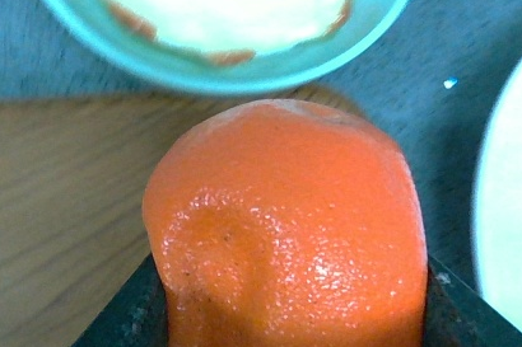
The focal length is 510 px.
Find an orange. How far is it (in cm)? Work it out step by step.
Pixel: (287, 265)
Edges: (164, 289), (426, 250)
Size in the image = sqrt((426 - 164)^2 + (289 - 250)^2) = 265 px
Physical size: about 4.7 cm
Distance = focal length * physical size / size in the image = 510 * 4.7 / 265 = 9.0 cm
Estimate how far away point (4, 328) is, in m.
0.163
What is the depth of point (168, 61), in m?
0.159
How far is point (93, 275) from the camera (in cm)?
17.0
